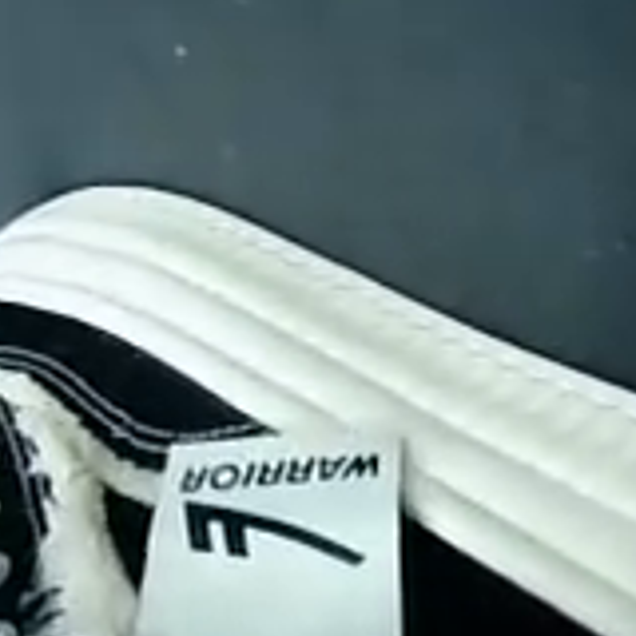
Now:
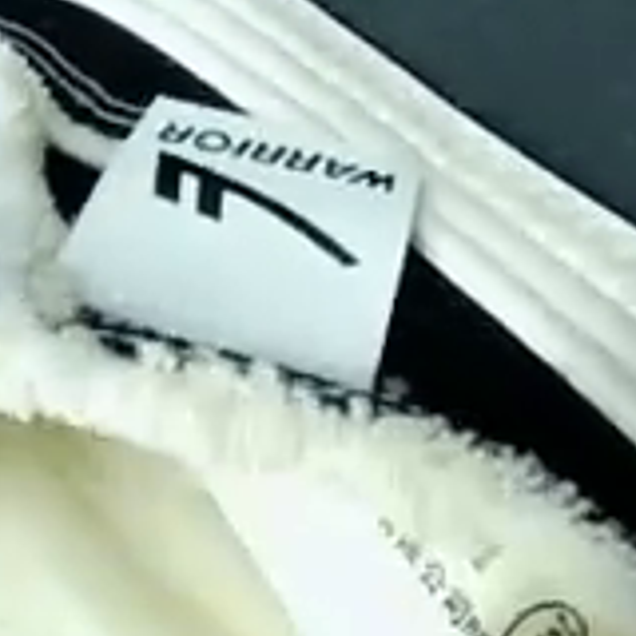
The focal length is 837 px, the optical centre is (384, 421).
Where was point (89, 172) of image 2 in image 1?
[142, 515]
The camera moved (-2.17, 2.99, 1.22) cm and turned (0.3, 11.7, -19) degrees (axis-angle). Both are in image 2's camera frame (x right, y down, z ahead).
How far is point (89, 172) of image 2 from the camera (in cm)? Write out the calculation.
Same point in image 1: (142, 515)
Lens distortion: too large to triangulate
Depth ≈ 9.7 cm
